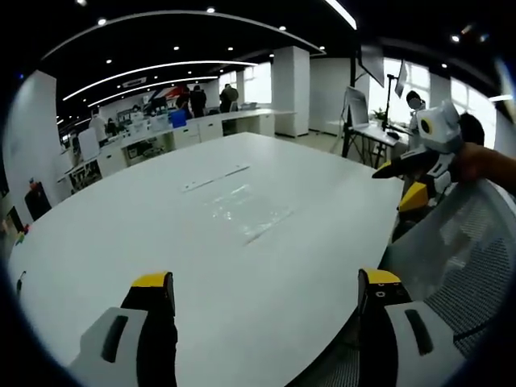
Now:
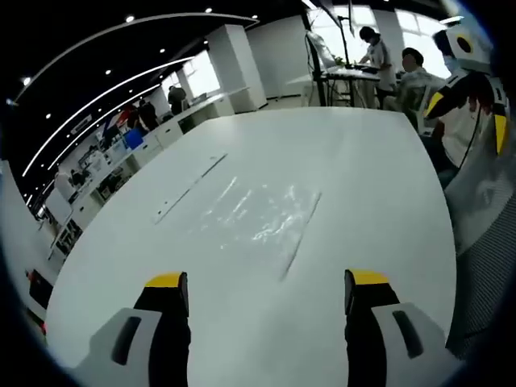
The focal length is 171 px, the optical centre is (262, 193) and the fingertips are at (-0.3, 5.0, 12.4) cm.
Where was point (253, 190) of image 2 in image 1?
[255, 196]
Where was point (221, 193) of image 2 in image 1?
[232, 190]
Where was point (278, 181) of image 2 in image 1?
[273, 197]
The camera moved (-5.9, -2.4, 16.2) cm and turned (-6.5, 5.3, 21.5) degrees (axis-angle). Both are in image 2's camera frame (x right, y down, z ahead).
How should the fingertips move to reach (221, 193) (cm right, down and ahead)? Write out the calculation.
Same point in image 1: (232, 190)
Lens distortion: small
Without the rotation = (232, 190) rotated by (6.5, -5.3, -21.5) degrees = (213, 185)
Parallax in x = 213 - 221 = -8 px, too small to triangulate
Depth ~ 37.2 cm
Right of the camera ~ -9.2 cm
Down from the camera ~ -0.2 cm
From the fingertips = (right, down, depth) - fingertips = (-9.2, -0.2, 37.2) - (-0.3, 5.0, 12.4) = (-8.9, -5.2, 24.8) cm
Between the fingers? no
